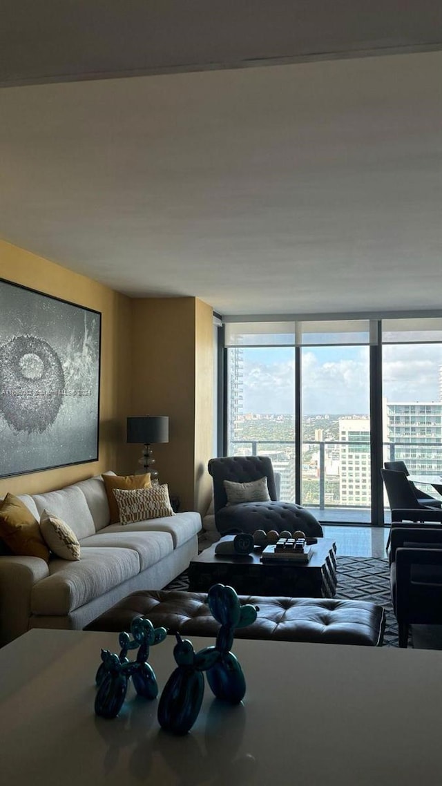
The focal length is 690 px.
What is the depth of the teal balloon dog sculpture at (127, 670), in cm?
122.4
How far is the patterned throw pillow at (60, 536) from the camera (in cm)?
422.7
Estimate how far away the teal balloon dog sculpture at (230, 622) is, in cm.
128.3
